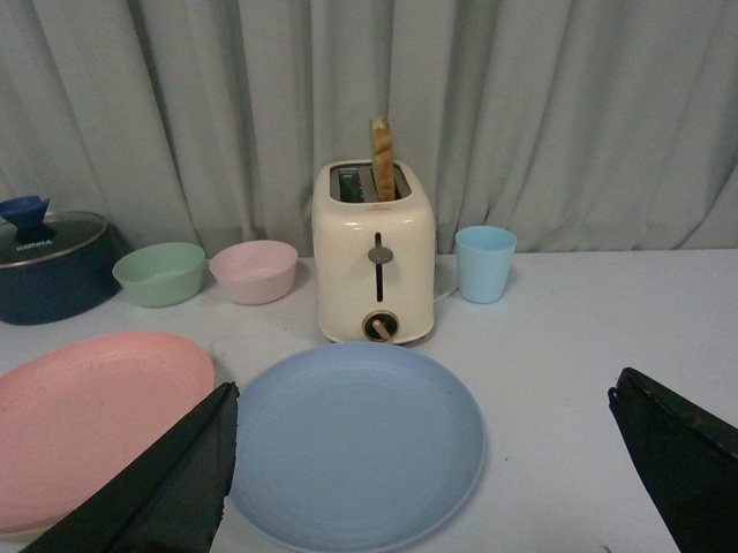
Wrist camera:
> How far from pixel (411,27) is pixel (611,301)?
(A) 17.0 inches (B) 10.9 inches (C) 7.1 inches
(A) 17.0 inches
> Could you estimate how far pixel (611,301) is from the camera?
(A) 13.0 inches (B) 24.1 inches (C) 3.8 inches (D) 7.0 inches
(B) 24.1 inches
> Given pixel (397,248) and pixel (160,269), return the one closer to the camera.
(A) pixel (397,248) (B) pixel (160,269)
(A) pixel (397,248)
